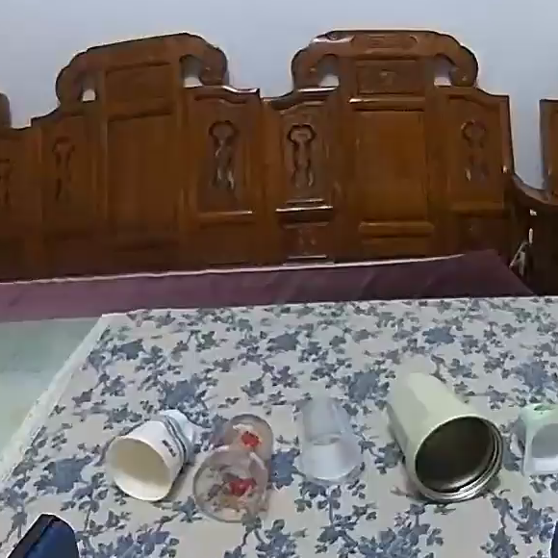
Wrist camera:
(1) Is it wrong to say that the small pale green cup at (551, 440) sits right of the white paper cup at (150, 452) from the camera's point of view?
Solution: no
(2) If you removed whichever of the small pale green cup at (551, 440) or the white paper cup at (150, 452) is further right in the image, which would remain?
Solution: the white paper cup
